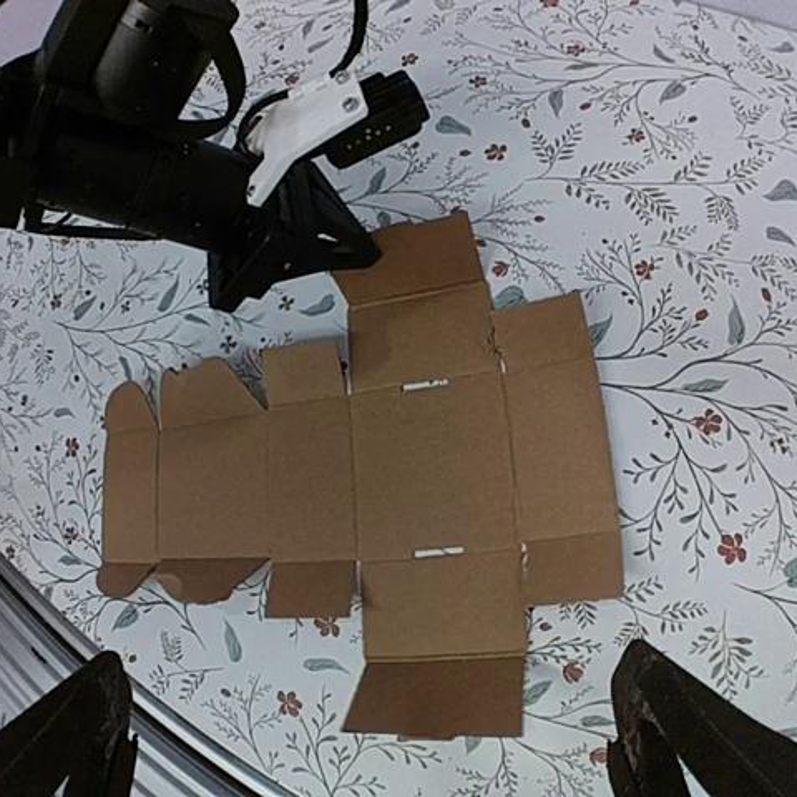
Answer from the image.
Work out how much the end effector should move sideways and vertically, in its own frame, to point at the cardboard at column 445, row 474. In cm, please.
4.9 cm to the right, 9.7 cm down
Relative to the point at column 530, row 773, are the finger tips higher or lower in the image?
higher
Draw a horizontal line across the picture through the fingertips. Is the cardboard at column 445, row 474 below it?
no
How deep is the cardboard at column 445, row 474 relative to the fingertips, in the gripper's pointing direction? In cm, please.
22.4 cm
